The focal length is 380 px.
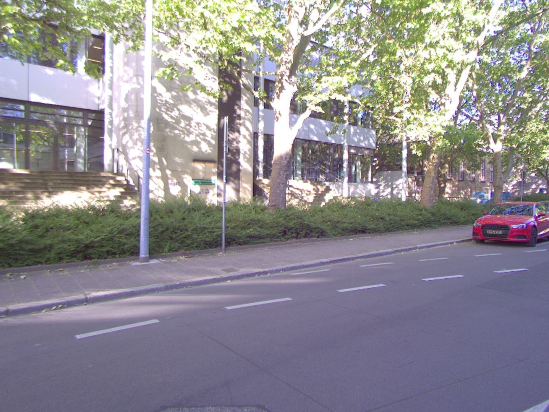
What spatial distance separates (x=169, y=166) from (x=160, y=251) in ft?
29.7

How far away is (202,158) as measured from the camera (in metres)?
18.0

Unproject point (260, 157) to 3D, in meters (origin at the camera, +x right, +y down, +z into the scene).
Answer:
(-0.79, -2.63, 21.41)

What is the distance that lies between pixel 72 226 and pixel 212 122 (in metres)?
11.2

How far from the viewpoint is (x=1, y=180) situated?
12919 millimetres

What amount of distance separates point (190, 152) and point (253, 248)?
30.1 feet

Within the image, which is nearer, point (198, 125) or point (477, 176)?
point (198, 125)

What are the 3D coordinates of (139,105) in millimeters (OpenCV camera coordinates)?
(-5886, -4197, 16366)

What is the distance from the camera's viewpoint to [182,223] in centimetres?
926

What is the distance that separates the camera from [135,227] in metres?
8.65

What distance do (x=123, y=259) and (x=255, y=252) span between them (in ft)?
9.90

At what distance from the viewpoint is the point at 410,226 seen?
15001 millimetres

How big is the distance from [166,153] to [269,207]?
7.37 meters

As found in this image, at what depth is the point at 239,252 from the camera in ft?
30.8

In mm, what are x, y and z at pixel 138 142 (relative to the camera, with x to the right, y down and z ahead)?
(-5911, -2670, 16437)

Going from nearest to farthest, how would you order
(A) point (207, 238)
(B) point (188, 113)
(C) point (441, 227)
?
(A) point (207, 238) → (C) point (441, 227) → (B) point (188, 113)

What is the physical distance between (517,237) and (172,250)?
10.5 metres

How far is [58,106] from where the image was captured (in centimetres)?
1849

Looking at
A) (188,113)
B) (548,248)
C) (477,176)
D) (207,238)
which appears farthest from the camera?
(477,176)

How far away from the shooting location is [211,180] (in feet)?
60.1

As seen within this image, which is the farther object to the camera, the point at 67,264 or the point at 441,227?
the point at 441,227

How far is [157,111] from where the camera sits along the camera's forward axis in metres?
16.5
